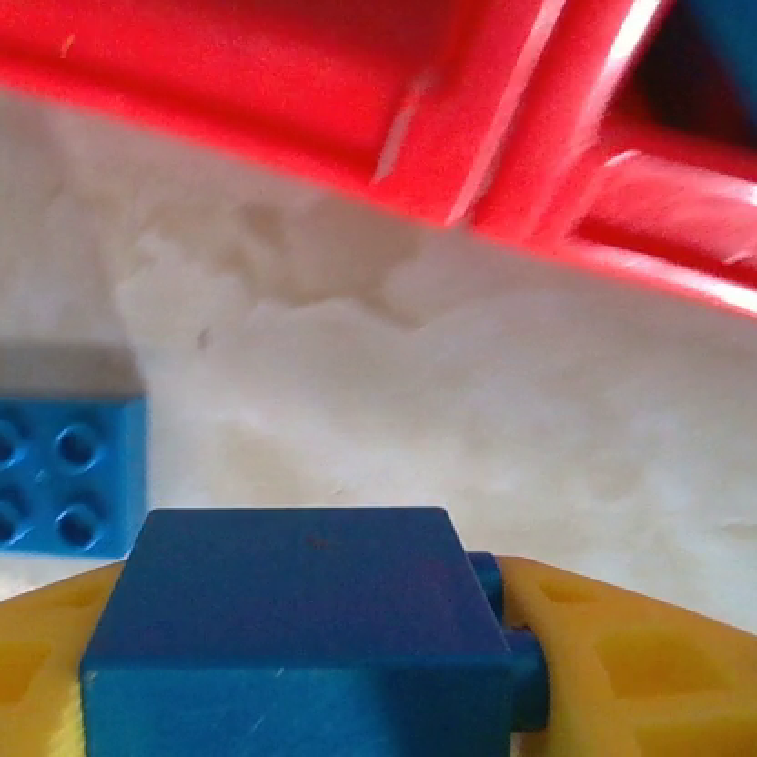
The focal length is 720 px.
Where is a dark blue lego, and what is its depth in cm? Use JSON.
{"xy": [299, 630], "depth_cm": 6.7}
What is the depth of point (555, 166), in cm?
11.0
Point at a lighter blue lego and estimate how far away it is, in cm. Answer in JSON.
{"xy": [22, 475], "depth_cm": 14.3}
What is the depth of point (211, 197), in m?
0.159
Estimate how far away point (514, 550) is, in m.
0.158
